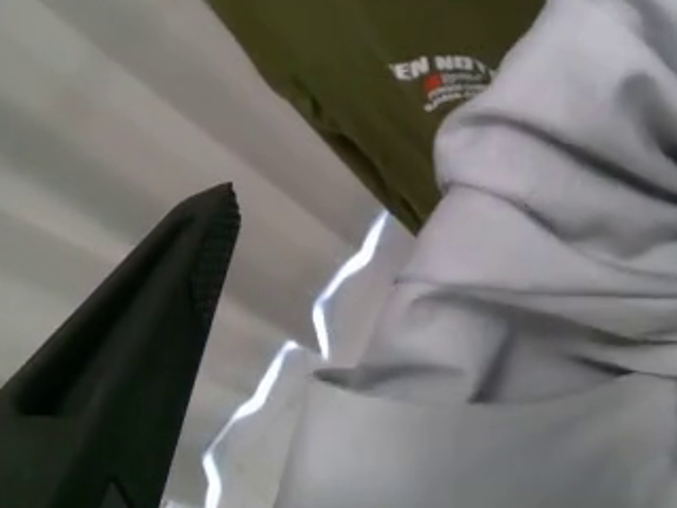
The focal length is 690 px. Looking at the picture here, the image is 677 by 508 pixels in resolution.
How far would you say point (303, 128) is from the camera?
4.732ft

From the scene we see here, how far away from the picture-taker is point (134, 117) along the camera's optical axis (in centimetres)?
122.7

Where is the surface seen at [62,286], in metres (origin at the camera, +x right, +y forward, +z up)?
(-0.473, 1.287, -0.056)

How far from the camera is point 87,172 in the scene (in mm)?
1218

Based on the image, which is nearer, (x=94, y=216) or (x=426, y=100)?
(x=426, y=100)

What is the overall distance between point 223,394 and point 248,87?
0.707 meters

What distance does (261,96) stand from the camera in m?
1.346

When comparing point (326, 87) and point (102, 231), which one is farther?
point (102, 231)

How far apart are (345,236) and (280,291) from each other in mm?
201

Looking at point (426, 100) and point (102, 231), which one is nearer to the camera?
point (426, 100)

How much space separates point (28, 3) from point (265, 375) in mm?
943

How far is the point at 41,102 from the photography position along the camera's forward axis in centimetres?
113.2

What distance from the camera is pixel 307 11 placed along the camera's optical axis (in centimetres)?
59.8

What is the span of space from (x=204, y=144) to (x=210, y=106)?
0.073 meters

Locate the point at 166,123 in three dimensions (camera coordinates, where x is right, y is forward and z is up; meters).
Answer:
(-0.297, 1.264, 0.231)

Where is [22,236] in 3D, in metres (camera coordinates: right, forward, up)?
(-0.507, 1.206, 0.031)

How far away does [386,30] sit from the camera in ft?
1.985

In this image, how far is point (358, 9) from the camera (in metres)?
0.589

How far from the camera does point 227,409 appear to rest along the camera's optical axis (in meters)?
1.655

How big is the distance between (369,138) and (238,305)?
2.824 feet

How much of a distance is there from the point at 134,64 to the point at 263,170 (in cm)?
33.6
